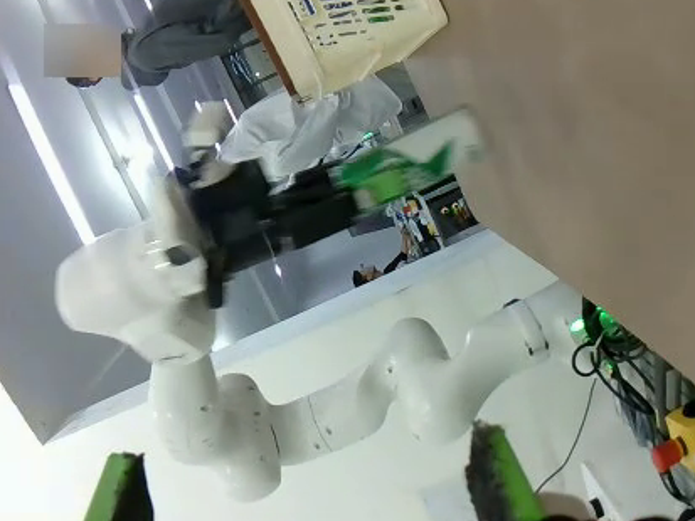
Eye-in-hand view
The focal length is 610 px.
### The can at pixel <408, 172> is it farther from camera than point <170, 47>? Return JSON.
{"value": false}

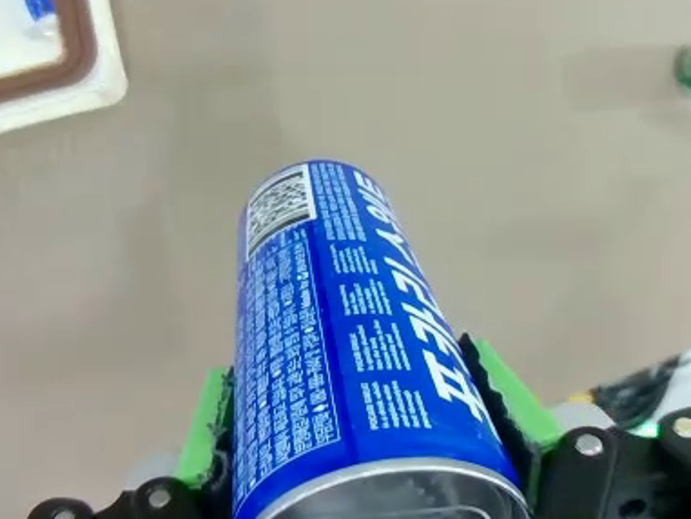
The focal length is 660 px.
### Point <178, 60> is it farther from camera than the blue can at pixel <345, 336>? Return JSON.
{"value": true}

